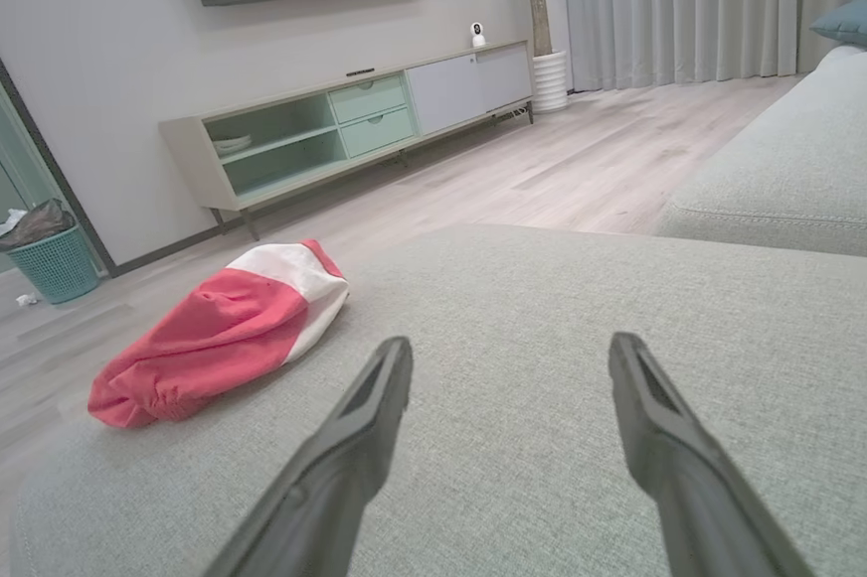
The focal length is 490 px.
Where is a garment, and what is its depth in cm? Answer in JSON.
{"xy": [224, 332], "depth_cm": 33.4}
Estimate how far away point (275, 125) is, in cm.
204.9
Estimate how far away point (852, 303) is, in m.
0.28
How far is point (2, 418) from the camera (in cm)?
115.0
